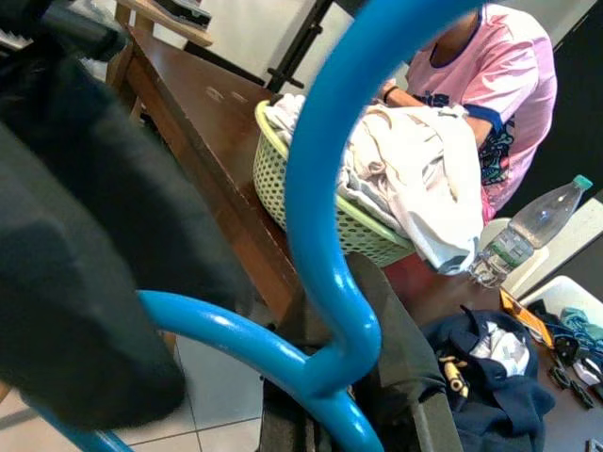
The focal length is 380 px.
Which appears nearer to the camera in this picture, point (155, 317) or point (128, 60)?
point (155, 317)

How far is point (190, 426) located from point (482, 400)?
827 millimetres

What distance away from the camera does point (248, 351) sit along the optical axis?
6.4cm

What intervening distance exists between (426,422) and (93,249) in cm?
6.4

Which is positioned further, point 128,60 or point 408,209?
point 128,60

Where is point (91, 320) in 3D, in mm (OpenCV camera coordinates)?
(-37, 18, 68)

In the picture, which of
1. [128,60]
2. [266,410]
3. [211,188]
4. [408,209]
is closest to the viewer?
[266,410]

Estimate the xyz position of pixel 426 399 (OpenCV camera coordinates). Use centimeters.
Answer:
(2.1, 3.0, 6.4)

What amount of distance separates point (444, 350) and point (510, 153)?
2.291 feet

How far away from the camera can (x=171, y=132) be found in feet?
1.99

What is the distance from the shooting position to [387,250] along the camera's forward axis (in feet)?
1.41

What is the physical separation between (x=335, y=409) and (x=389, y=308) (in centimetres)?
2.2

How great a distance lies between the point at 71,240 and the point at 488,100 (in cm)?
94.9

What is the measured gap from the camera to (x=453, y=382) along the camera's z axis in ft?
1.25

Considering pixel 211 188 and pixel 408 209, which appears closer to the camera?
pixel 408 209

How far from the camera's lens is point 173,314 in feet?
0.23

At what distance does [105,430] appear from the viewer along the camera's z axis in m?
0.08

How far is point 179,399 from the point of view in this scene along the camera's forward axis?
8.0 cm

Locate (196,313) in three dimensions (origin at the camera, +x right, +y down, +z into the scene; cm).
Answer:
(-1.9, 1.7, 6.8)

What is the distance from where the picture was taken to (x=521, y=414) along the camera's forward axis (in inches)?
15.20

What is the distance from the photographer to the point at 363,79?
0.173 feet

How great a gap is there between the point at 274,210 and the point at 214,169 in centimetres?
12.6

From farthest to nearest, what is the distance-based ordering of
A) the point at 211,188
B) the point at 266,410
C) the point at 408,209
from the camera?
the point at 211,188 → the point at 408,209 → the point at 266,410
